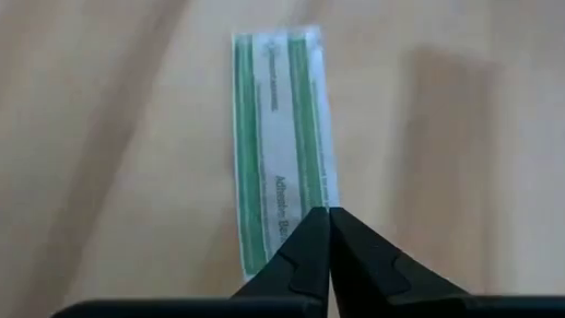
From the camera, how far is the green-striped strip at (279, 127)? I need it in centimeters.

about 12.7 cm

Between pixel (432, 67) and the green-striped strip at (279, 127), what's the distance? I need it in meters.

about 0.067 m

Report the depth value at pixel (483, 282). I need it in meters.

about 0.114 m

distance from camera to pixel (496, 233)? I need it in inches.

about 4.7 in

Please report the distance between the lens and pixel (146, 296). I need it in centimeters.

about 10.7 cm

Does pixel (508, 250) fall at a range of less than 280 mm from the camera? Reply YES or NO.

YES

